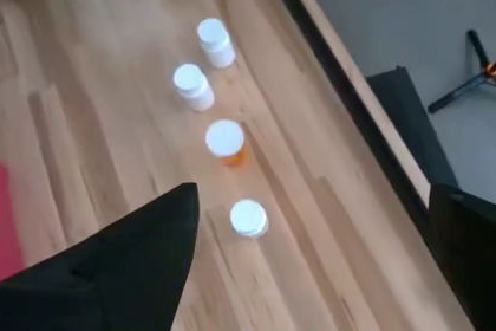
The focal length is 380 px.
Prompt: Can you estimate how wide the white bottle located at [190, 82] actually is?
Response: Around 3.8 centimeters.

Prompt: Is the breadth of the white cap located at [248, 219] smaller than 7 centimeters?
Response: Yes.

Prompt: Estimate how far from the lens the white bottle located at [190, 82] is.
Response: Around 47.6 centimeters.

